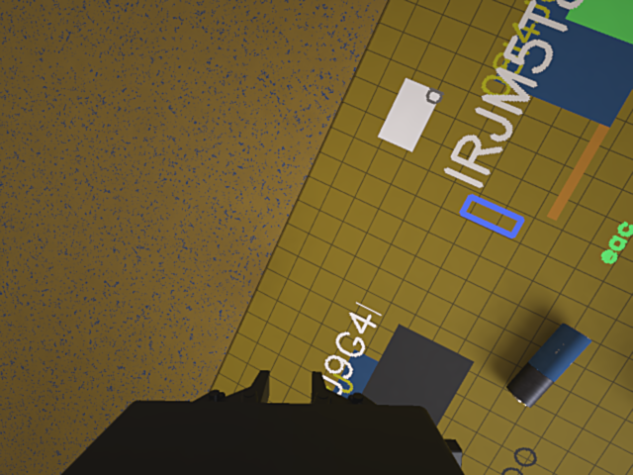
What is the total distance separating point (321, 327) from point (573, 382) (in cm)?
15.1

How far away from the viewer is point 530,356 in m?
0.17

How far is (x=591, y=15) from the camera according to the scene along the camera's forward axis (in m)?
0.16

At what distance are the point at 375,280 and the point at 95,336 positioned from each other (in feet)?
3.78

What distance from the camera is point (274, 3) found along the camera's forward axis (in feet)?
2.69

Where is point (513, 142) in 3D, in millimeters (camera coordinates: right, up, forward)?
(113, 54, 166)

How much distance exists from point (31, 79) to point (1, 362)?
985mm

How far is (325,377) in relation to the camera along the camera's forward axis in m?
0.19

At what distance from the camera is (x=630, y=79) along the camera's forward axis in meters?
0.16

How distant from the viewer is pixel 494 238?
0.17 metres

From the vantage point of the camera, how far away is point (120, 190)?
3.032 ft

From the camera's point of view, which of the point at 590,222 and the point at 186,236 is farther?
the point at 186,236

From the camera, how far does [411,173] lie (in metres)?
0.17

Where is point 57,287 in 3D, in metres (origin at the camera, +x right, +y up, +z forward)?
(-0.877, -0.169, 0.980)

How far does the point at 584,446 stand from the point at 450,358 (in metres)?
0.09

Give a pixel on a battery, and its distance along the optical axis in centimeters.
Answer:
(548, 364), 15.9 centimeters

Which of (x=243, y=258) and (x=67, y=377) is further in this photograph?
(x=67, y=377)

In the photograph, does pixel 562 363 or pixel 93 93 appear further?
pixel 93 93
